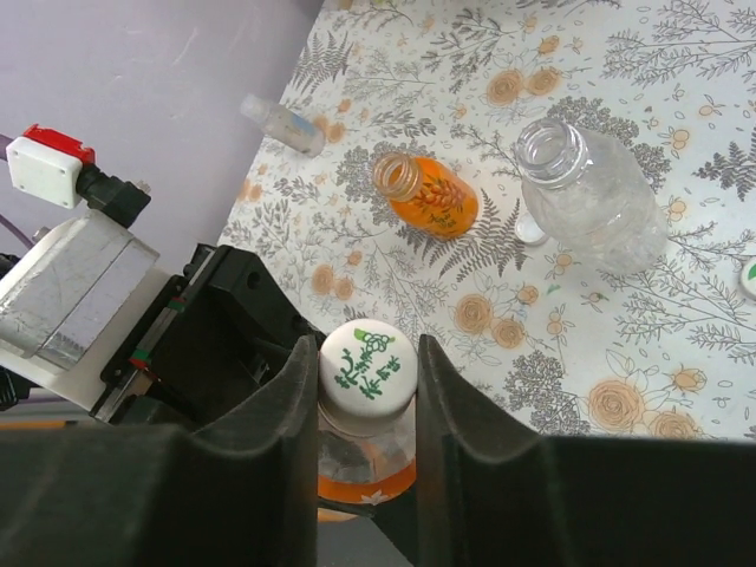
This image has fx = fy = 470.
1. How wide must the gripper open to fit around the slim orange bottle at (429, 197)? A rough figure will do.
6cm
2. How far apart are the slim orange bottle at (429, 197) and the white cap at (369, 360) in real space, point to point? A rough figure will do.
31cm
